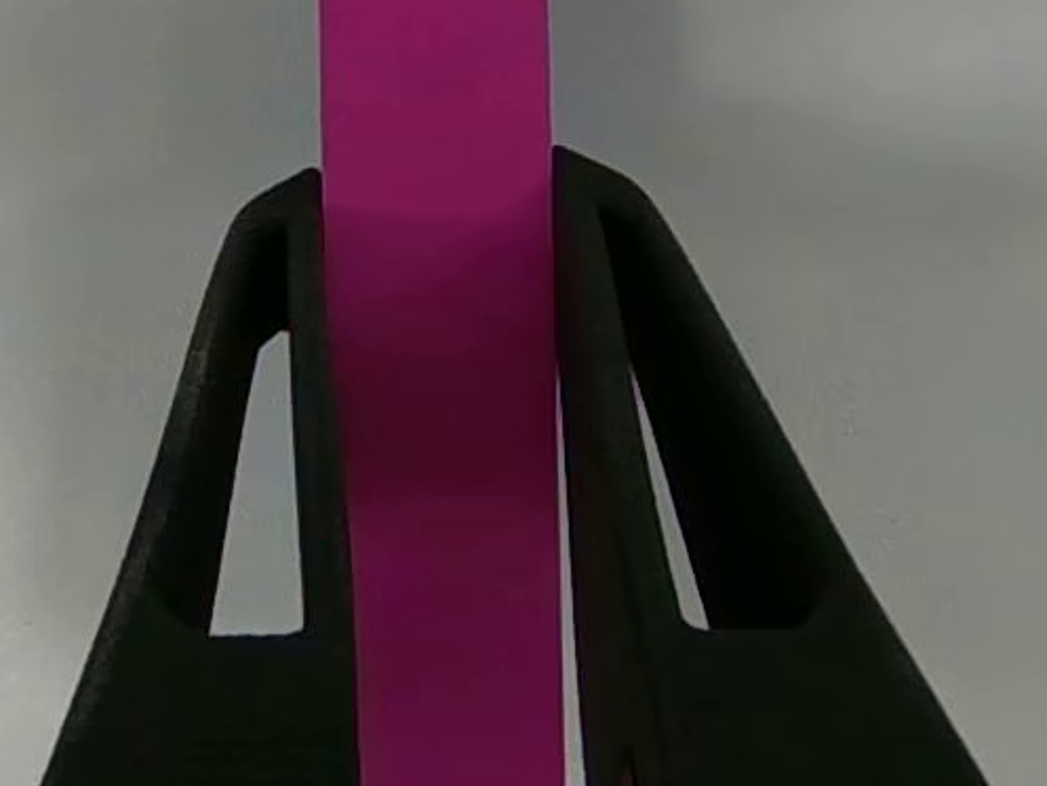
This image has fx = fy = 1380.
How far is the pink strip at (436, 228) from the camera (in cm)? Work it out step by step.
Real size ≈ 2.0 cm
Edge pixels: (324, 231), (553, 225)
Size in pixels = √((553 - 324)² + (231 - 225)²) = 229 px
Depth = focal length × real size / size in pixels = 1380 × 2.0 / 229 = 12.1 cm
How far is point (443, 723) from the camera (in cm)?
12.1
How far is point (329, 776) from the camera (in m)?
0.08
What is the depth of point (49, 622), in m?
0.14
